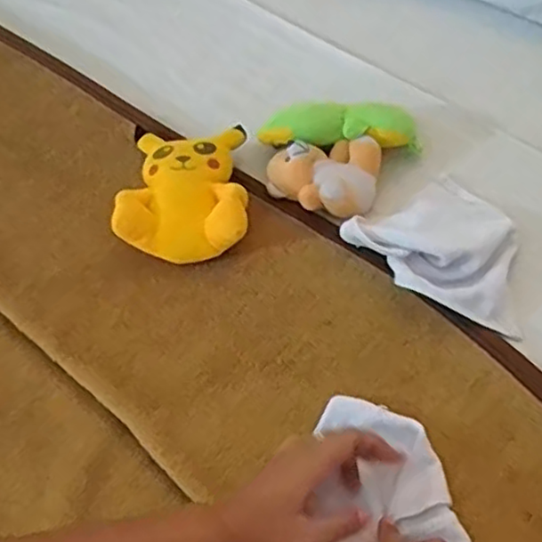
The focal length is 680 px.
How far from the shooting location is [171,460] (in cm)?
58.2

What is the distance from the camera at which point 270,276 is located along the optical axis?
0.685 m

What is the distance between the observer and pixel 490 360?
61.1 cm

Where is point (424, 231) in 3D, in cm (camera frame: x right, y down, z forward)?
(15.5, -3.9, 67.1)

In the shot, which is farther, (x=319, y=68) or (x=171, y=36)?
(x=171, y=36)

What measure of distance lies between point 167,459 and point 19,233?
31.6 centimetres

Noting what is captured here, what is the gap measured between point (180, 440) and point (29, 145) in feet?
1.428

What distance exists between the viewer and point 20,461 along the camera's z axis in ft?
1.951

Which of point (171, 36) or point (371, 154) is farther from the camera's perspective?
point (171, 36)

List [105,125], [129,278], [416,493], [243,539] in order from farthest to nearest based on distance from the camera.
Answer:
[105,125] → [129,278] → [416,493] → [243,539]

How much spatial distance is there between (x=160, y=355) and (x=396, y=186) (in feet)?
1.050

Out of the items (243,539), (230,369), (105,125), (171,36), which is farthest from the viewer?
(171,36)

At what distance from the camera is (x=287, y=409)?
1.977 ft

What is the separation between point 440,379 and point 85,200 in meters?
0.436

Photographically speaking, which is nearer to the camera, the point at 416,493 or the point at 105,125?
the point at 416,493

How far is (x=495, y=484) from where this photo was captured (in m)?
0.553

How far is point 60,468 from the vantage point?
588 mm

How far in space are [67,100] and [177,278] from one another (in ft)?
1.074

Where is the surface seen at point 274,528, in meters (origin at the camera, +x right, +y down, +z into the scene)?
(0.003, 0.177, 0.483)

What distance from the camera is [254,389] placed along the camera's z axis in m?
0.618

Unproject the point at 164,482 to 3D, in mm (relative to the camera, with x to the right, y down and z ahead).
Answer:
(-86, 172, 579)

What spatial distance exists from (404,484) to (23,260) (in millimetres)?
443

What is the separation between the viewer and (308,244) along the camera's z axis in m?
0.710
